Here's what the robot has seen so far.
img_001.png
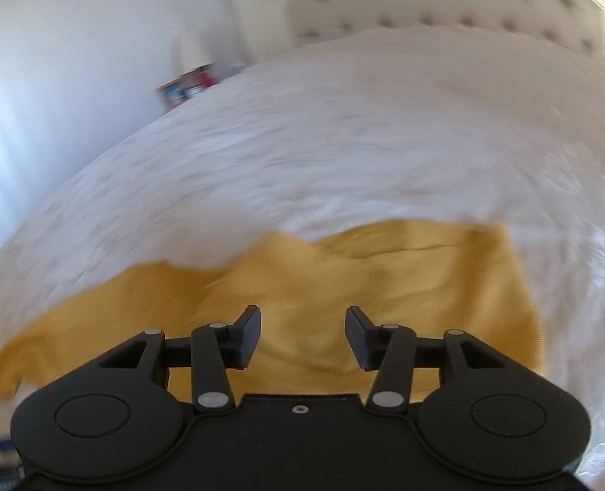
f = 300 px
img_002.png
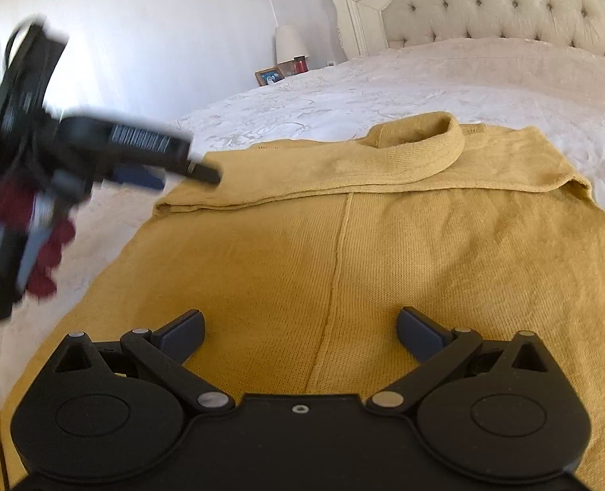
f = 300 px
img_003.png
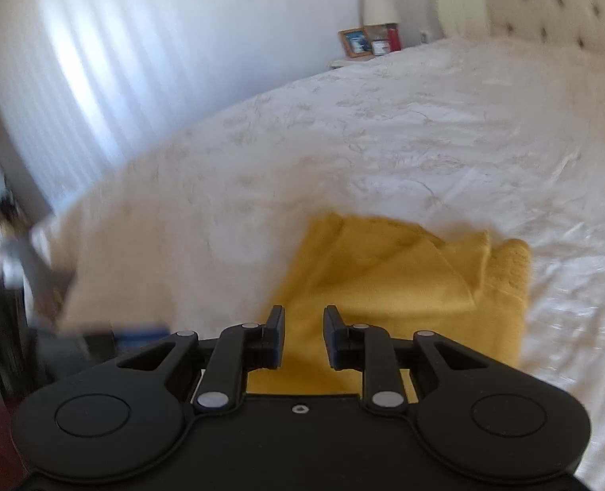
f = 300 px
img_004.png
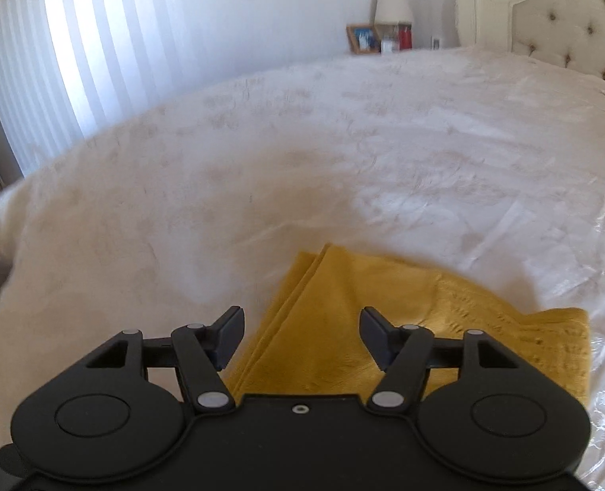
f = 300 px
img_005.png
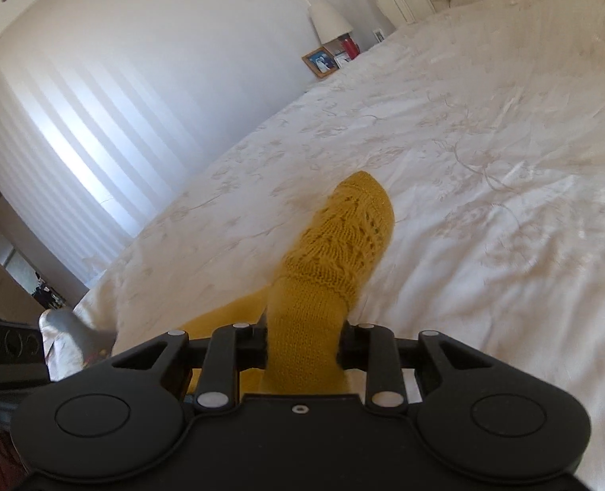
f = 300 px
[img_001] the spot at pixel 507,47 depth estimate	50.8 centimeters.
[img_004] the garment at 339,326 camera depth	16.7 centimeters.
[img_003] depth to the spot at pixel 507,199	27.6 centimeters.
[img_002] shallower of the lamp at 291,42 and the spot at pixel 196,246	The spot at pixel 196,246.
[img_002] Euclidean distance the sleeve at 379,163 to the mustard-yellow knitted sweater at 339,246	11.3 centimeters.
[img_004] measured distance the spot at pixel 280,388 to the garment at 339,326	5.0 centimeters.
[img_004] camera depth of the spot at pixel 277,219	25.4 centimeters.
